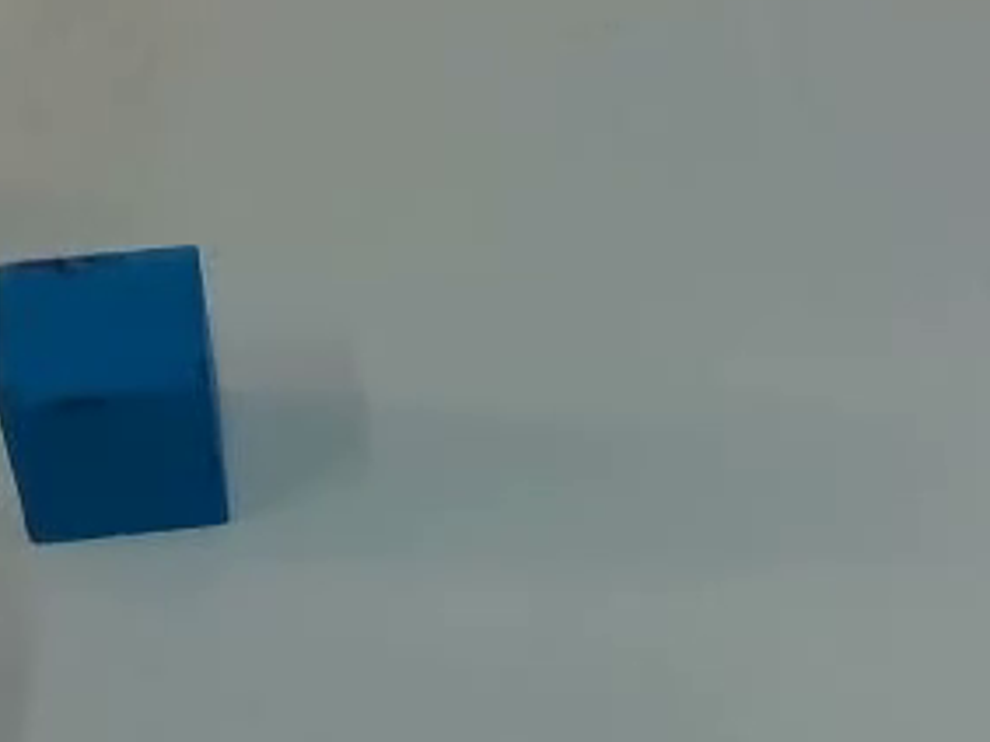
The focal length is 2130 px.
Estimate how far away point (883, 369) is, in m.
0.56
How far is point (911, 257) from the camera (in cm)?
58.7
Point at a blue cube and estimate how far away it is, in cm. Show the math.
Position in the image: (106, 393)
Edges: (93, 253), (122, 538)
Span in the image = √((122 − 93)² + (538 − 253)²) = 286 px
Physical span ≈ 7.0 cm
Distance from the camera = focal length × physical span ÷ span in the image = 2130 × 7.0 ÷ 286 = 52.1 cm
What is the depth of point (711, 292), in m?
0.58
